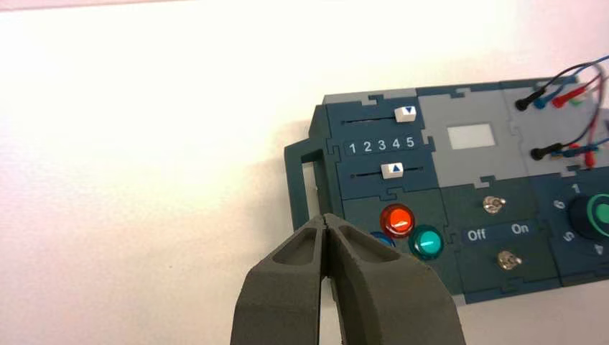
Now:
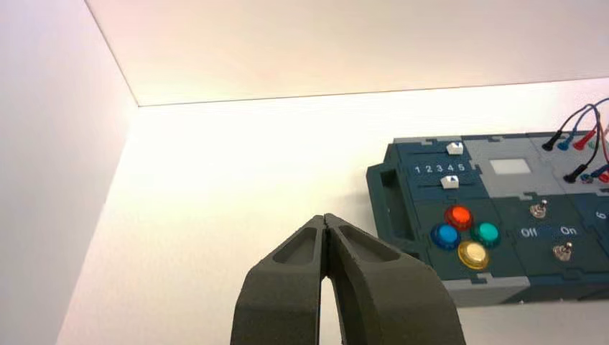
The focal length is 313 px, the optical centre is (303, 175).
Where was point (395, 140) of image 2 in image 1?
[326, 99]
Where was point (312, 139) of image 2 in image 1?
[221, 76]
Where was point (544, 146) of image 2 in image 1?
[517, 104]
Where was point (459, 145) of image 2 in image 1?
[412, 110]
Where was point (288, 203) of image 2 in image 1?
[189, 180]
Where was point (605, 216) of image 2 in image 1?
[563, 205]
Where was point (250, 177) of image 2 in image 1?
[134, 141]
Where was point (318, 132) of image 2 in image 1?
[229, 64]
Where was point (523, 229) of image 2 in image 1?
[471, 231]
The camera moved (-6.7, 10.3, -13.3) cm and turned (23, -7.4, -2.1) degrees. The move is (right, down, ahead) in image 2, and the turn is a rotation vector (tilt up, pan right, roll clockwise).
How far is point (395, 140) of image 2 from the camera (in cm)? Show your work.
In image 1: (326, 99)
Lens distortion: small
Corrected for the turn = (326, 99) rotated by (-23, 7.4, 2.1) degrees = (368, 228)
Parallax in y = 228 - 140 = 88 px
Pixels from centre = 228 - 175 = 53 px
Depth = (focal length * move down - pixels from centre * move ahead) / parallax = (313 * 10.3 - 53 * (-13.3)) / 88 = (3223.9 - (-704.9)) / 88 = 3928.8 / 88 = 44.6 cm
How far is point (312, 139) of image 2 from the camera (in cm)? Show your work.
In image 1: (221, 76)
Lens distortion: small
Corrected for the turn = (221, 76) rotated by (-23, 7.4, 2.1) degrees = (267, 204)
Parallax in y = 204 - 139 = 65 px
Pixels from centre = 204 - 175 = 29 px
Depth = (focal length * move down - pixels from centre * move ahead) / parallax = (313 * 10.3 - 29 * (-13.3)) / 65 = (3223.9 - (-385.7)) / 65 = 3609.6 / 65 = 55.5 cm
